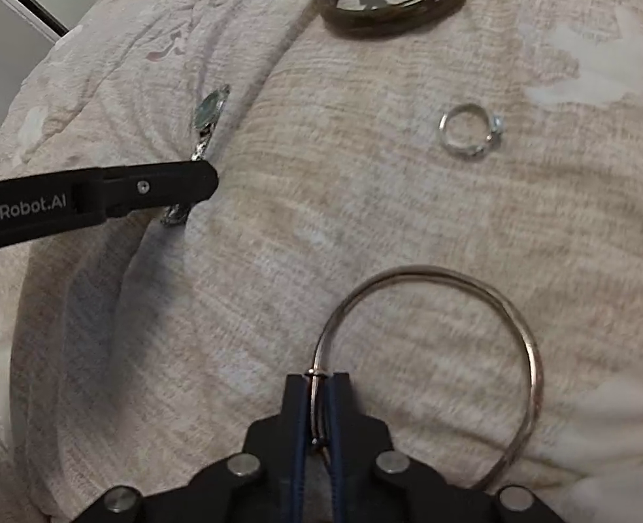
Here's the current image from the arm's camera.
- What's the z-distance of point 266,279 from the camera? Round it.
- 5 inches
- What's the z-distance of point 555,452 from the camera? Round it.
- 3 inches
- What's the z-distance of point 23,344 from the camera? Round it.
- 7 inches
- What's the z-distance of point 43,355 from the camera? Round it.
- 7 inches
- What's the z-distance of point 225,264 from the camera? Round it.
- 5 inches
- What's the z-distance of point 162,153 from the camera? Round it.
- 7 inches
